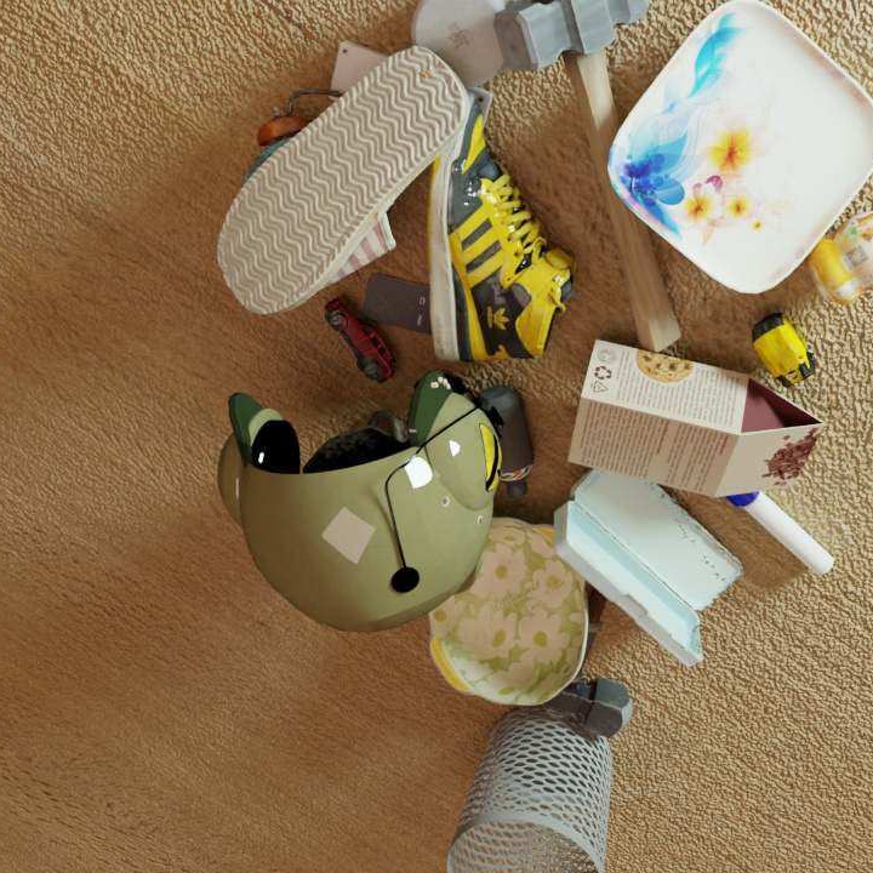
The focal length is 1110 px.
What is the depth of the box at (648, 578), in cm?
105.2
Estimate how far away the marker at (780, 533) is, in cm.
106.5
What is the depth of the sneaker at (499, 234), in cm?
94.5
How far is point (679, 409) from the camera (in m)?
0.96
